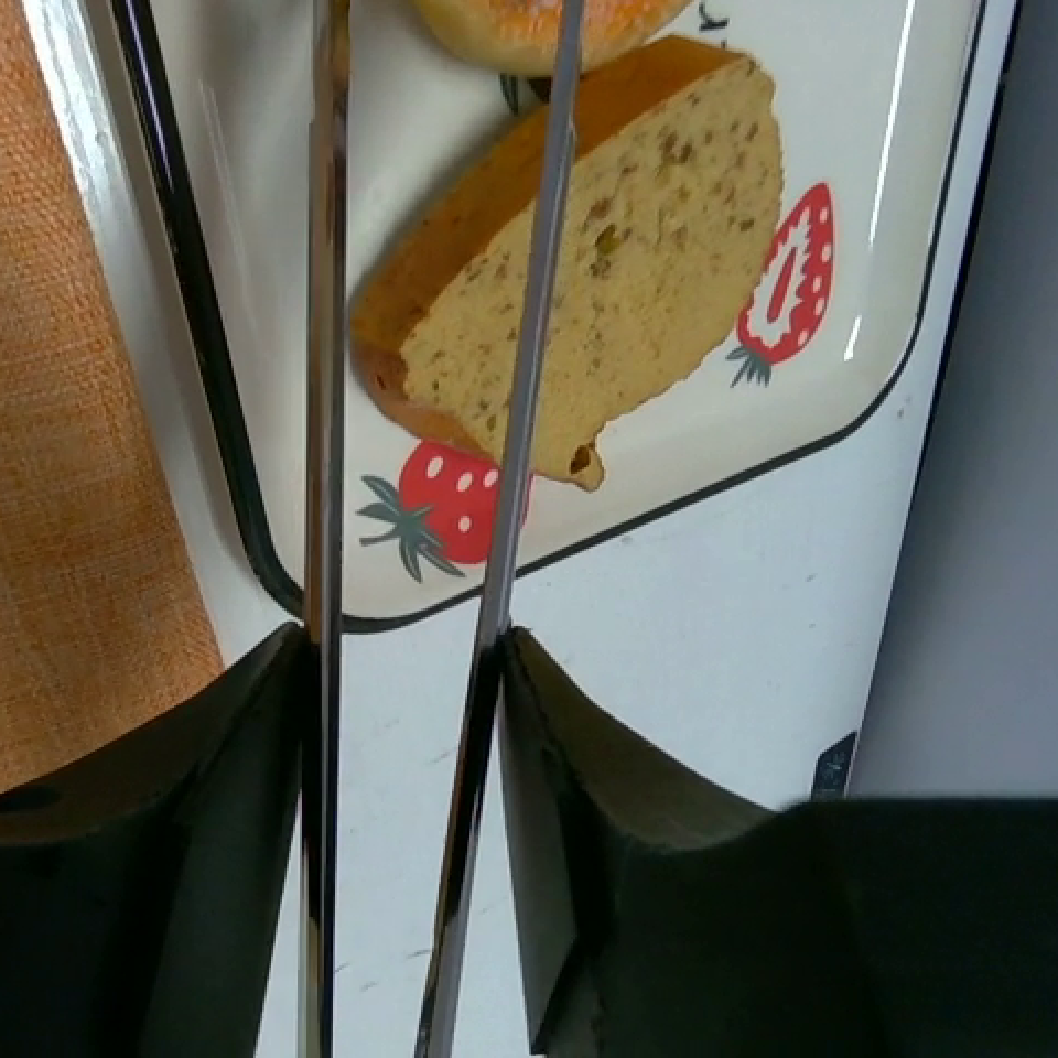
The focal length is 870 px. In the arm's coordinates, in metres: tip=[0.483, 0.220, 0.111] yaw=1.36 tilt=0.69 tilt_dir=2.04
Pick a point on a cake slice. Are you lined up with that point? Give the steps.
Cake slice: at (660, 221)
Where the gripper would land if lowered straight down: (242, 487)
Offset right in the image ≈ 0.108 m
Offset up in the image ≈ 0.057 m
Image right, in the arm's axes = (cos(yaw), sin(yaw)) = (cos(1.36), sin(1.36)) = (0.209, 0.978)
Image up, in the arm's axes = (-sin(yaw), cos(yaw)) = (-0.978, 0.209)
Move = offset right · image right + offset up · image up = 0.108 · (0.209, 0.978) + 0.057 · (-0.978, 0.209) = (-0.033, 0.118) m
Target = tip + move = (0.483, 0.220) + (-0.033, 0.118) = (0.450, 0.338) m
Length of the move = √((-0.033)² + 0.118²) = 0.123 m
Lined up (within 0.02 m)? 0.123 ≥ 0.02, so no
